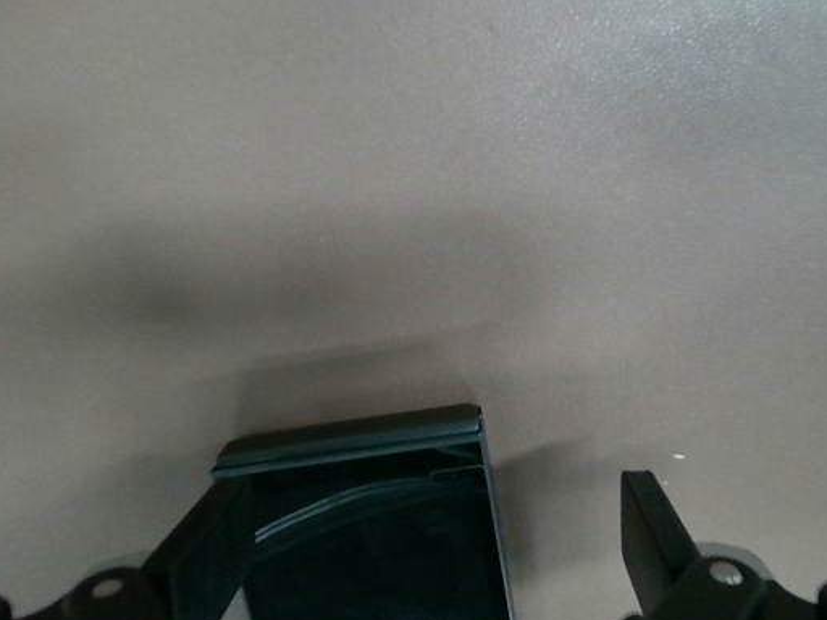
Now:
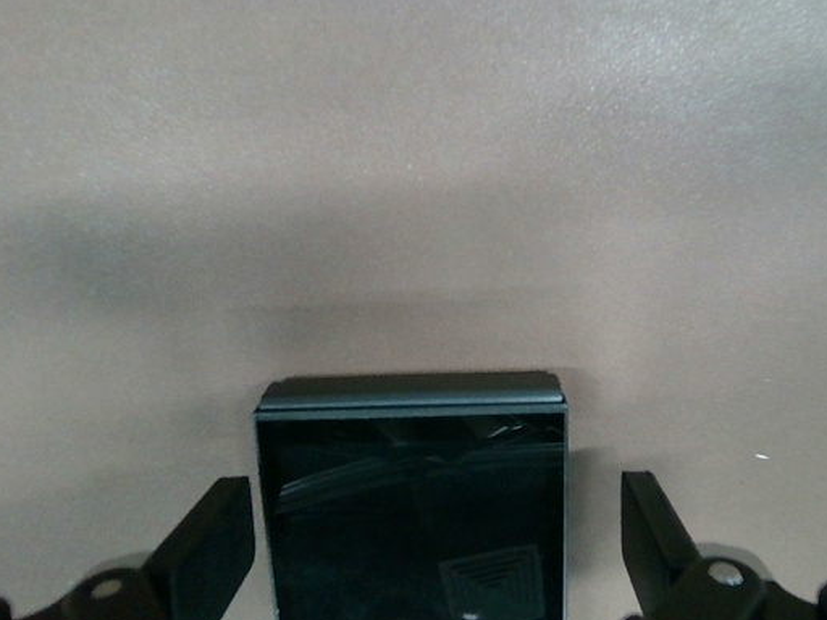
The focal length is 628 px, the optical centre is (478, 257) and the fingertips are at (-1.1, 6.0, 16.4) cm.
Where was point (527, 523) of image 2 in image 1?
[463, 542]
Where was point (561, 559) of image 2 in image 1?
[499, 570]
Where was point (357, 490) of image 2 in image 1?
[313, 529]
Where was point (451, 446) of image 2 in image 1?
[389, 480]
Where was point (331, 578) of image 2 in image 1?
[301, 609]
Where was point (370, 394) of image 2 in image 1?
[315, 442]
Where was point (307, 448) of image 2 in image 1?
[265, 495]
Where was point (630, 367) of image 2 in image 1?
[546, 388]
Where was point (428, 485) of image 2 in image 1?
[374, 517]
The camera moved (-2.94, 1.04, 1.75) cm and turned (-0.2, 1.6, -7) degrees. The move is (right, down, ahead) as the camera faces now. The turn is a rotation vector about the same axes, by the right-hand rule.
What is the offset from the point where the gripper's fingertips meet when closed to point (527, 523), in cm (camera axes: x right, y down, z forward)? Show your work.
Match in image 1: (463, 542)
Lens distortion: small
With the camera's turn undone = (463, 542) rotated by (0.2, -1.6, 7) degrees = (411, 535)
Disparity in x = 411 − 527 = -116 px
Pixels from centre = 411 − 478 = -67 px
Depth = (focal length × move right − pixels from centre × move ahead) ÷ disparity = (628 × (-2.94) − (-67) × 1.75) ÷ (-116) = (-1846.32 − (-117.25)) ÷ (-116) = -1729.07 ÷ (-116) = 14.9 cm
Right of the camera = (x − centre x) × depth ÷ focal length = (527 − 478) × 14.9 ÷ 628 = 1.2 cm
Down from the camera = (y − centre y) × depth ÷ focal length = (523 − 257) × 14.9 ÷ 628 = 6.3 cm
From the fingertips = (right, down, depth) − fingertips = (1.2, 6.3, 14.9) − (-1.1, 6.0, 16.4) = (2.3, 0.3, -1.5) cm
Between the fingers? maybe
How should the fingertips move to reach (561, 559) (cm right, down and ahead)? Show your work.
Match in image 1: (499, 570)
Lens distortion: small
With the camera's turn undone = (499, 570) rotated by (0.2, -1.6, 7) degrees = (443, 567)
Disparity in x = 443 − 561 = -118 px
Pixels from centre = 443 − 478 = -35 px
Depth = (focal length × move right − pixels from centre × move ahead) ÷ disparity = (628 × (-2.94) − (-35) × 1.75) ÷ (-118) = (-1846.32 − (-61.25)) ÷ (-118) = -1785.07 ÷ (-118) = 15.1 cm
Right of the camera = (x − centre x) × depth ÷ focal length = (561 − 478) × 15.1 ÷ 628 = 2.0 cm
Down from the camera = (y − centre y) × depth ÷ focal length = (559 − 257) × 15.1 ÷ 628 = 7.3 cm
From the fingertips = (right, down, depth) − fingertips = (2.0, 7.3, 15.1) − (-1.1, 6.0, 16.4) = (3.1, 1.3, -1.3) cm
Between the fingers? maybe
